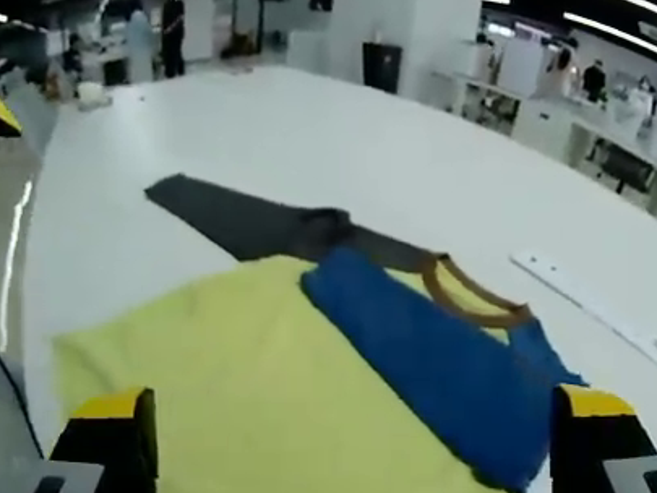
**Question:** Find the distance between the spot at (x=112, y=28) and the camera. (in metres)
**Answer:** 3.807 m

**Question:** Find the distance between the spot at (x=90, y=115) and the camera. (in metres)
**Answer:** 0.920 m

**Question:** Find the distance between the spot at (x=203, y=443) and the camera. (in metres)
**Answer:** 0.213 m

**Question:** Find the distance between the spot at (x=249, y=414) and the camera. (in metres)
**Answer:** 0.238 m

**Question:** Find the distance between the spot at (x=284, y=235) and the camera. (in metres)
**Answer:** 0.431 m

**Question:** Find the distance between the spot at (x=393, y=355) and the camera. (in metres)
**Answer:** 0.288 m

